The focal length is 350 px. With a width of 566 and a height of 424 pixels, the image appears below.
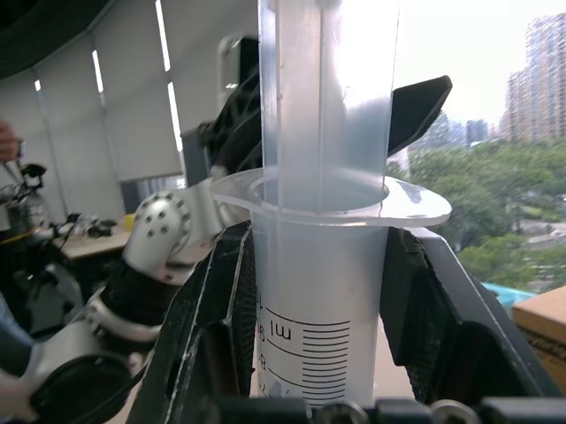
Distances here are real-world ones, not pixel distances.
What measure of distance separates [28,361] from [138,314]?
8.4 centimetres

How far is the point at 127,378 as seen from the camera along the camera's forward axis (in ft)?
0.83

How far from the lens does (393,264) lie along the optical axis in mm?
80

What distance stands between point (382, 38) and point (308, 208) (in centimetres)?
3.6

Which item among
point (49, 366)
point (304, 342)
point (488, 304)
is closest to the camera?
point (488, 304)

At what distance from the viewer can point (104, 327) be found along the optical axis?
0.25 metres

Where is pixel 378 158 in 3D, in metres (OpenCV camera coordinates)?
(0.021, -0.011, 0.073)

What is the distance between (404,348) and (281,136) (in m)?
0.05

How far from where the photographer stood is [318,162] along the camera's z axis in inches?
2.81

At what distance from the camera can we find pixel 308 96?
6.8cm

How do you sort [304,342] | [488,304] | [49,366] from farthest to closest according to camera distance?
[49,366]
[304,342]
[488,304]

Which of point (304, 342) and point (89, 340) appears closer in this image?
point (304, 342)

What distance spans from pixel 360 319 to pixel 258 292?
0.03m

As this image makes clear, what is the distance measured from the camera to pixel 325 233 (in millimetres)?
73

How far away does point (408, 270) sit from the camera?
0.232 feet

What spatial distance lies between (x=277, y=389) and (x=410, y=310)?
0.148 ft

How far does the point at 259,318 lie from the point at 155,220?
0.17m

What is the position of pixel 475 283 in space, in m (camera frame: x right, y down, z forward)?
(0.036, 0.013, 0.063)

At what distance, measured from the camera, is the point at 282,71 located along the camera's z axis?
0.07 metres

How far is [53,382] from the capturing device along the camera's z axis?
0.24 metres

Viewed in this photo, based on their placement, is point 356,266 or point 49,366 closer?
point 356,266

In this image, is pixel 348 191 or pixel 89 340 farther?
pixel 89 340

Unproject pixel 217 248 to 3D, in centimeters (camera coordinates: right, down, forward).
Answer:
(-1.4, 0.8, 7.9)
